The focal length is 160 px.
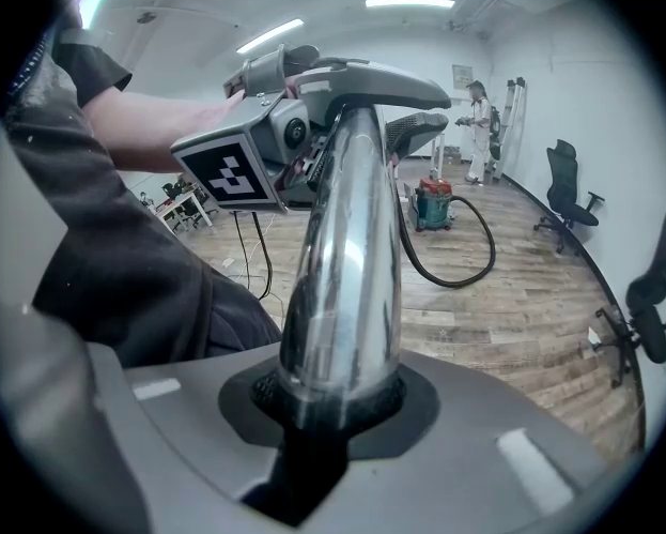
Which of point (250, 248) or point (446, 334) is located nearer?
point (446, 334)

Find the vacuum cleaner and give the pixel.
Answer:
(433, 201)

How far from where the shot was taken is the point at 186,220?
2874 mm

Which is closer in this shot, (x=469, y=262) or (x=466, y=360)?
(x=466, y=360)

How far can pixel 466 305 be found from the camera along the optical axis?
82.7 centimetres

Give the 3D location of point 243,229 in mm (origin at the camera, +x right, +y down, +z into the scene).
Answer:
(-1267, -521, 2065)

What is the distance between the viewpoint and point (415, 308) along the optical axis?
90.2cm

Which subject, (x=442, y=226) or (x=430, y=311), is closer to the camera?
(x=430, y=311)

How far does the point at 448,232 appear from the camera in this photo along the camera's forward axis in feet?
4.213

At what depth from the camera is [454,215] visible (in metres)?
1.412

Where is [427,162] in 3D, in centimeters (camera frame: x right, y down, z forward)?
(195.9, -216.1, 269.1)

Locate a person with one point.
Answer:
[481, 116]

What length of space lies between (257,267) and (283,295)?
1.631 ft

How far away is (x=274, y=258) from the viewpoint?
1.475m

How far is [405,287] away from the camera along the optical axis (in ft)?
3.347

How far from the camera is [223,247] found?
1.823 metres

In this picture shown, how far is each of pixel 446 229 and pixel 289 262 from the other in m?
1.496

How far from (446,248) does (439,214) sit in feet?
1.055

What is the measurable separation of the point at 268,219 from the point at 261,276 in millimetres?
1078
